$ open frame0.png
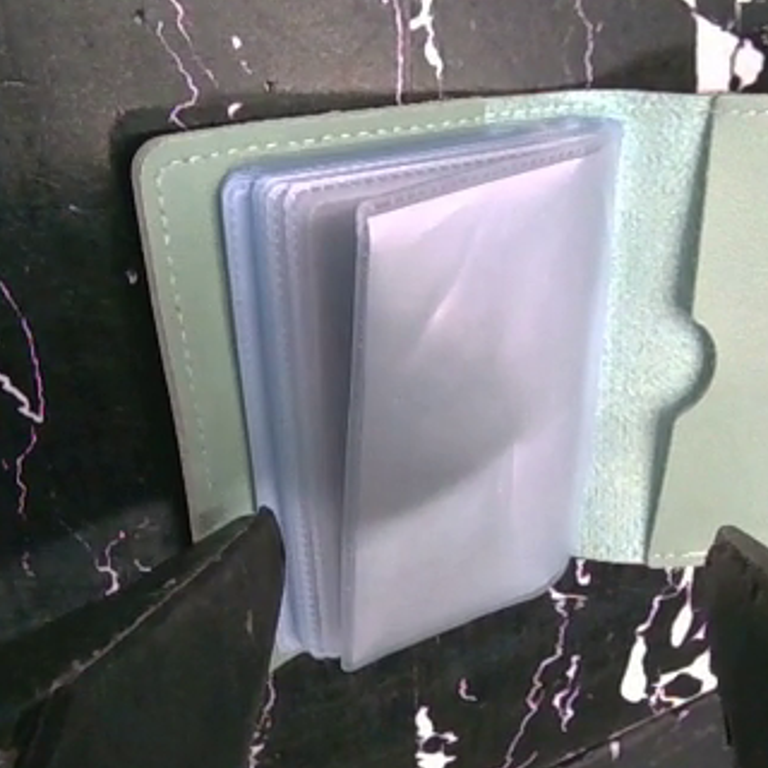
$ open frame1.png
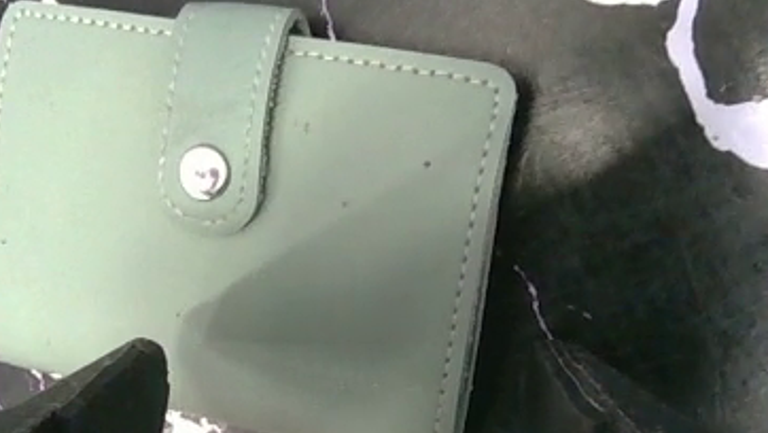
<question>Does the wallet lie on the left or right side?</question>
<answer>left</answer>
